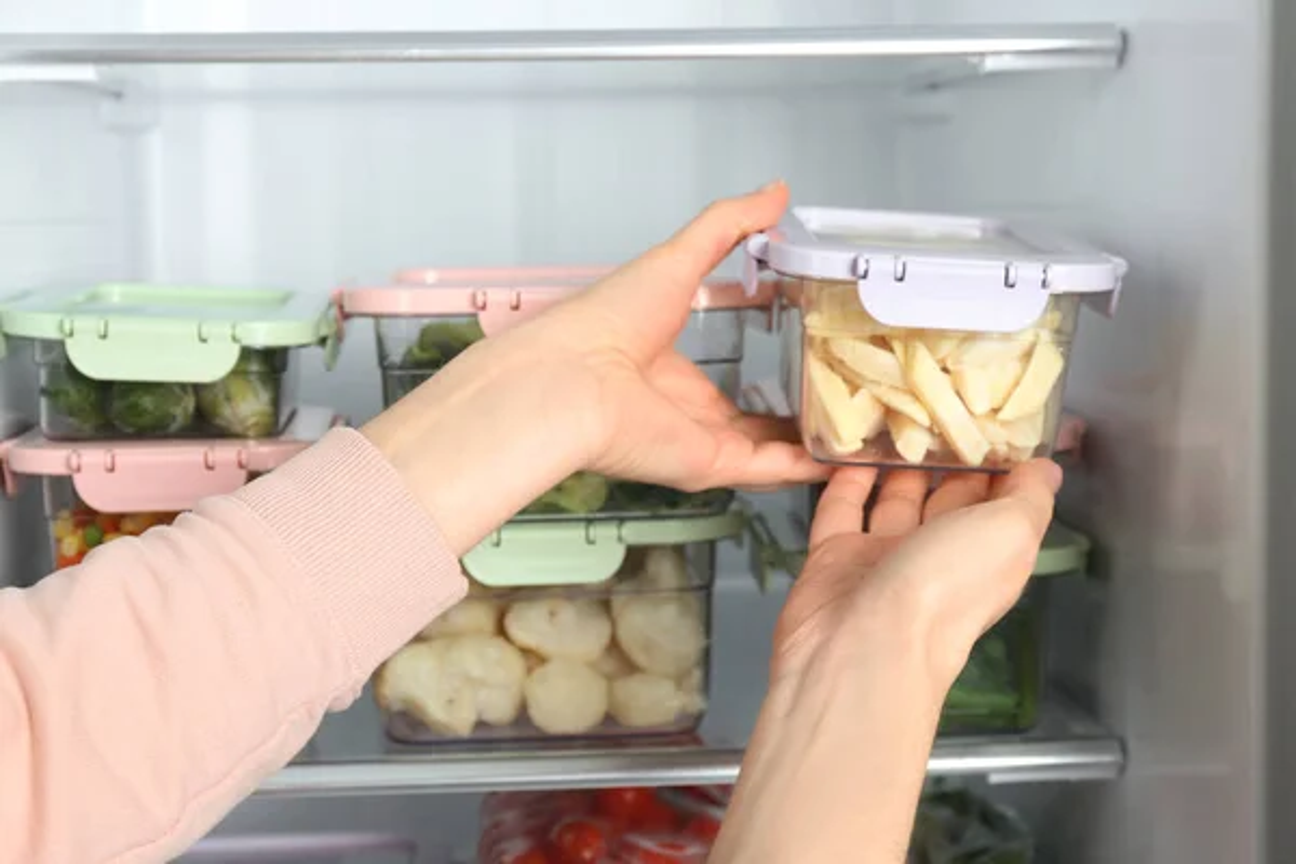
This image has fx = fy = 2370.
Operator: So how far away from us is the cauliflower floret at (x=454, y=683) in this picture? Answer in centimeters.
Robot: 90.4
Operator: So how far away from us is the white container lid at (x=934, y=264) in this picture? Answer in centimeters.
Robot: 79.0
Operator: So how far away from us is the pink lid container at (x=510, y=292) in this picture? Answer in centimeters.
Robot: 89.0
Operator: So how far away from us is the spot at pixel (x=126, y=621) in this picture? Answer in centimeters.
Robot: 69.1
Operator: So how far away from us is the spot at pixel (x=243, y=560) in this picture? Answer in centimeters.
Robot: 70.5
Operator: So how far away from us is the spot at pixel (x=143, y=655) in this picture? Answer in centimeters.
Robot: 68.7
